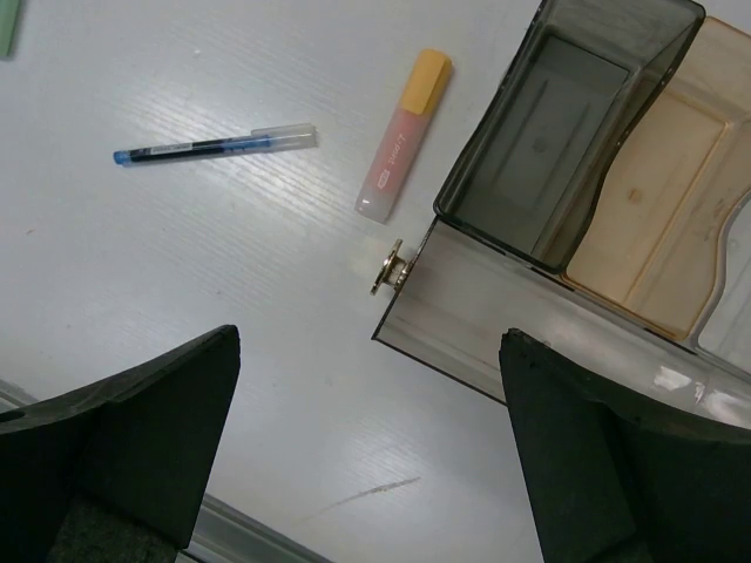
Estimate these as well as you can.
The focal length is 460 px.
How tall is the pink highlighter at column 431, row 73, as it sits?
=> I'd say 0.016 meters.
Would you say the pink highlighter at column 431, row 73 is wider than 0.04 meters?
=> No.
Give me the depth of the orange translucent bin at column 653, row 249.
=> About 0.312 meters from the camera.
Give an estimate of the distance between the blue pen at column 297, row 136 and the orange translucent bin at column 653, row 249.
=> Approximately 0.256 meters.
